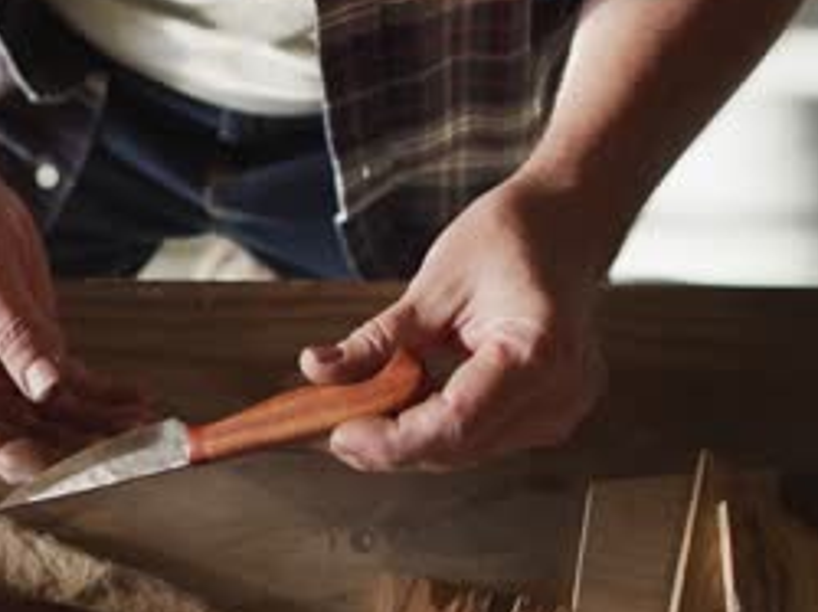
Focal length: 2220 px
Prompt: How distant is the tool blade near <109, 463> from the wooden tool handle near <309, 410>?
Response: 0.095 m

Prompt: How far is the knife near <227, 433> located from the spot at pixel <57, 580>?
Response: 0.125 m

Prompt: distance the spot at pixel <570, 551> and the spot at pixel <27, 531>
Response: 0.249 m

Prompt: Find the distance between the tool blade near <109, 463> and the camera.
Response: 0.969 m

Prompt: How far is the wooden tool handle near <309, 410> from where the picture was taken?
Response: 0.939 m

Prompt: Depth to the knife near <227, 433>, please.
Response: 0.942 m

